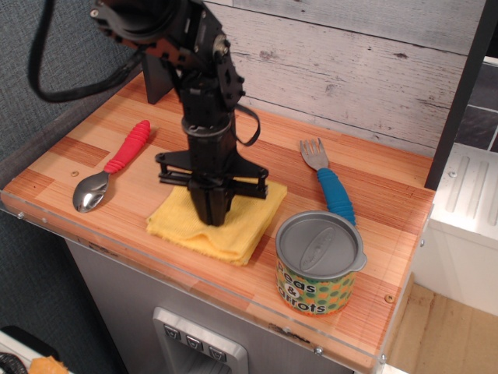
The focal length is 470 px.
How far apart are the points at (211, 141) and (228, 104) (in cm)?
3.5
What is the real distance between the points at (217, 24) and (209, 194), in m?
0.170
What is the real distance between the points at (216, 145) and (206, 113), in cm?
3.0
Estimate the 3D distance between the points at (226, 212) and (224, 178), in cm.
3.4
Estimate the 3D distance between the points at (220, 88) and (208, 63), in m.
0.027
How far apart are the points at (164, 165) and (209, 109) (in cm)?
9.0
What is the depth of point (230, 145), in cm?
41.8
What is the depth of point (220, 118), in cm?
37.9
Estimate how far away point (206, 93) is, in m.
0.354
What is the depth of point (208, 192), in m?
0.445
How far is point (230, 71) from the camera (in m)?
0.357
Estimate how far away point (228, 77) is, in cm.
36.1
